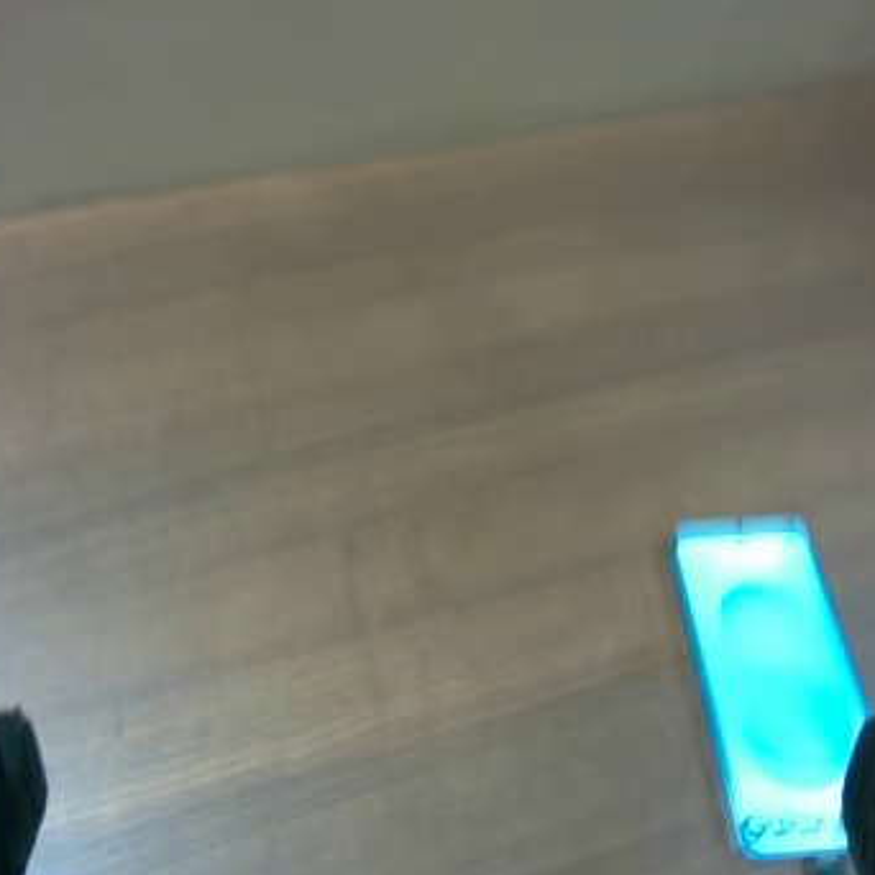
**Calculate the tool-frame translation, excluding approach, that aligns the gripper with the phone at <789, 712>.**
right 14.6 centimetres, then down 18.5 centimetres

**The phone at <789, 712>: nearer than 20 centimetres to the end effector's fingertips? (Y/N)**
N

